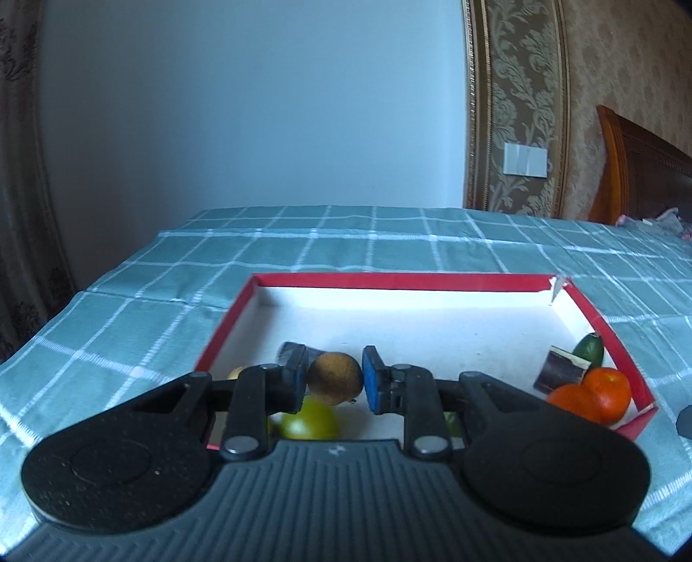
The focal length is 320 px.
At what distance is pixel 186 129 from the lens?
2.322 feet

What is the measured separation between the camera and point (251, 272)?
0.391 metres

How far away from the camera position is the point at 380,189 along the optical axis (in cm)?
84.4

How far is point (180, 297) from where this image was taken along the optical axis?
1.097 feet

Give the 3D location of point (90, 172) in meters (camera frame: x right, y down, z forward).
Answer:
(-0.707, -0.295, 0.689)

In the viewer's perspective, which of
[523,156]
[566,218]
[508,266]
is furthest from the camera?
[566,218]

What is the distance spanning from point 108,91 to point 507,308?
1014 millimetres

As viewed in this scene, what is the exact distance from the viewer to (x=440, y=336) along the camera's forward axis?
264 millimetres

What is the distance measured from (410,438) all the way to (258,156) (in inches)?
31.95

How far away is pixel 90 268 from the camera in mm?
805

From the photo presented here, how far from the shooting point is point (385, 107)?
2.453ft

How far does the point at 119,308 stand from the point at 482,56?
3.062 ft

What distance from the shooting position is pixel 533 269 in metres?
0.377

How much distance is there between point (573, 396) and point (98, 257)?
110.1 cm

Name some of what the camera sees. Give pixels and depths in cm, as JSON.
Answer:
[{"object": "small green fruit", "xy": [589, 349], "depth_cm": 18.8}, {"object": "teal checked cloth", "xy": [129, 328], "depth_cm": 28.1}, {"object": "red box", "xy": [389, 280], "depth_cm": 30.1}, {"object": "small round brown fruit", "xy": [335, 377], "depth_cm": 13.6}, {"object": "green tomato", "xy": [309, 417], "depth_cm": 16.0}]

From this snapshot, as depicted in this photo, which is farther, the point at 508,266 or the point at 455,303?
the point at 508,266

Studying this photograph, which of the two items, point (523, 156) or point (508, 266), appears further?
point (523, 156)

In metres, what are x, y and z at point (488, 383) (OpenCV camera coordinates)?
(0.046, 0.033, 0.086)
